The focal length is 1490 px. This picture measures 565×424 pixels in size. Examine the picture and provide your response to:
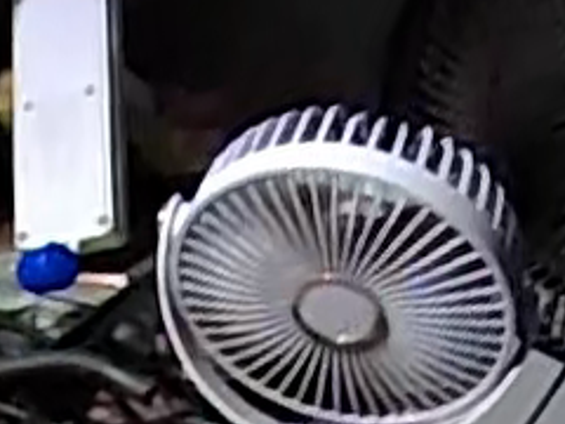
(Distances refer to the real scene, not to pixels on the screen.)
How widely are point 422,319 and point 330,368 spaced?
2.06 inches

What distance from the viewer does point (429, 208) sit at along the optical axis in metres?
0.610

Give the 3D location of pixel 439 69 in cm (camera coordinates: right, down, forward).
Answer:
(10.5, -9.6, 103.7)

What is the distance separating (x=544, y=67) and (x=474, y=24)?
5.8 centimetres

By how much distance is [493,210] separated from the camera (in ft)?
2.048

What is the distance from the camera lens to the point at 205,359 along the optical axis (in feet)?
2.228

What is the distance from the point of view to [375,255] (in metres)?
0.625

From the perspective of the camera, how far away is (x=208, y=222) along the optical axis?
624mm

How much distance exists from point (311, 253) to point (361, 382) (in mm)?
74

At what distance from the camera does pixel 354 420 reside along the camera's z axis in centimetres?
68.2

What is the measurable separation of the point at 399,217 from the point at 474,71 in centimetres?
31.8

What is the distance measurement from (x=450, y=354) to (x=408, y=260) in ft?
0.172

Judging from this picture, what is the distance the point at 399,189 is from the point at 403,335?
0.075 m

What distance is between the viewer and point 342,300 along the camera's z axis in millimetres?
638

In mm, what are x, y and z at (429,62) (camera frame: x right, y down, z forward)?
(97, -100, 1025)

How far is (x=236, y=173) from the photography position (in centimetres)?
60.9

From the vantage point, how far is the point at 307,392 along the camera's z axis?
2.242 ft

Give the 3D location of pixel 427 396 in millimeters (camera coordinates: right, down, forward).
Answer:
(64, 82, 671)
